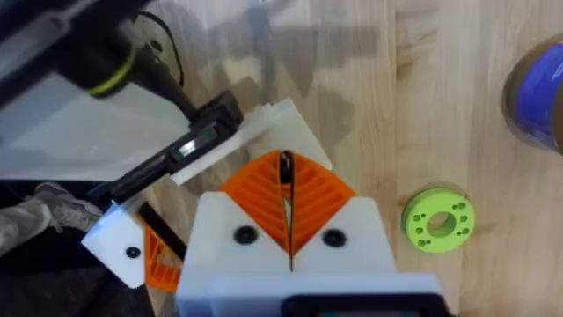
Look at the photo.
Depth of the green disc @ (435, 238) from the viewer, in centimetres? 41.5
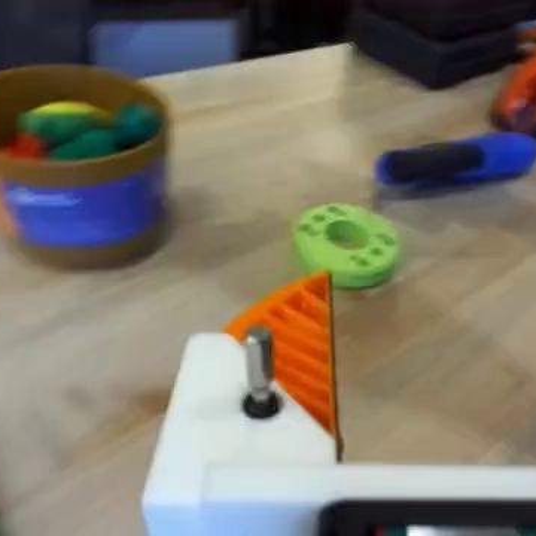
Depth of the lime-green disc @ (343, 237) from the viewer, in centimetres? 46.0
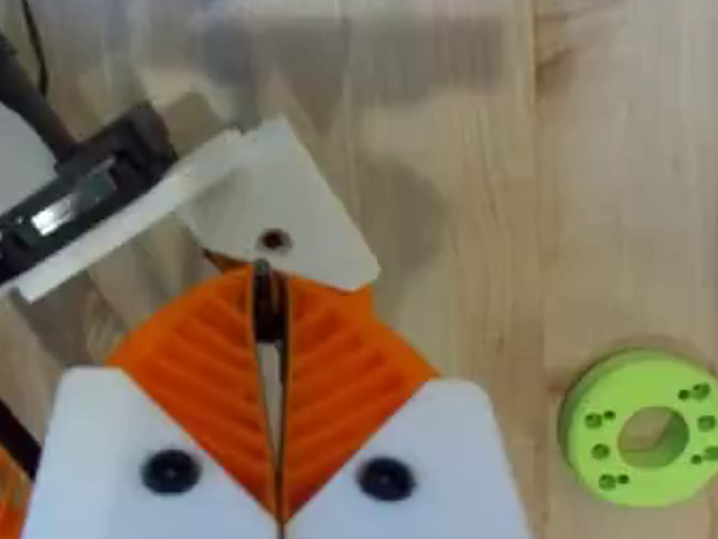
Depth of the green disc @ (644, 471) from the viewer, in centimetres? 42.0
